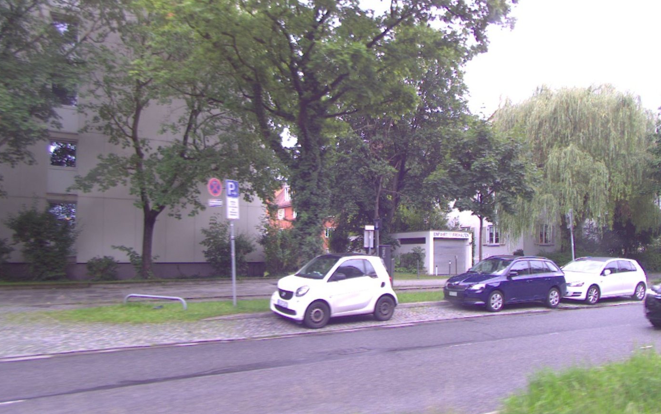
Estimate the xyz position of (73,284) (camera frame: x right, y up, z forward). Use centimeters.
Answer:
(-885, -258, 1651)

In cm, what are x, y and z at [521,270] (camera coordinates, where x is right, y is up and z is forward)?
(550, -174, 1320)

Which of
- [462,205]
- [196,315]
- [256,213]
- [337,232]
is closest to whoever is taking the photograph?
[196,315]

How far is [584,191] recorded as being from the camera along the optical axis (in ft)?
101

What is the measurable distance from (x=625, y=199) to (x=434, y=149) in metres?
12.2

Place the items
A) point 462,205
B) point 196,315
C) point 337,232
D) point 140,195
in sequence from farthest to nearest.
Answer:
point 337,232, point 140,195, point 462,205, point 196,315

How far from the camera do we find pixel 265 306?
460 inches

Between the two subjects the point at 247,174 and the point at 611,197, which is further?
the point at 611,197

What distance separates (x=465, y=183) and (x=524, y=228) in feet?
46.3

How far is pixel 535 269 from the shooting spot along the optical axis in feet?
44.9

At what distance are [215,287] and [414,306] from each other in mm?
6929

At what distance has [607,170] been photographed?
1101 inches

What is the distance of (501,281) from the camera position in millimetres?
12755

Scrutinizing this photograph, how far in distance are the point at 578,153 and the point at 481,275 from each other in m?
18.7

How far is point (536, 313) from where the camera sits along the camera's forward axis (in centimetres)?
1149

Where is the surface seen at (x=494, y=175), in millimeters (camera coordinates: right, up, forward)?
(5510, 1000, 15650)

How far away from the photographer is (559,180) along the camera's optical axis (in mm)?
27008

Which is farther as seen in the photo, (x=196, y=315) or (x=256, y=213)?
(x=256, y=213)

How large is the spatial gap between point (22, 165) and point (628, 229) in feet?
116

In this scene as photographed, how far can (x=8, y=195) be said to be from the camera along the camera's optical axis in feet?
66.5

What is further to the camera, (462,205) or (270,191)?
(270,191)

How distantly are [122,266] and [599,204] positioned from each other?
25713mm

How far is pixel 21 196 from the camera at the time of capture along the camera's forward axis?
20446mm
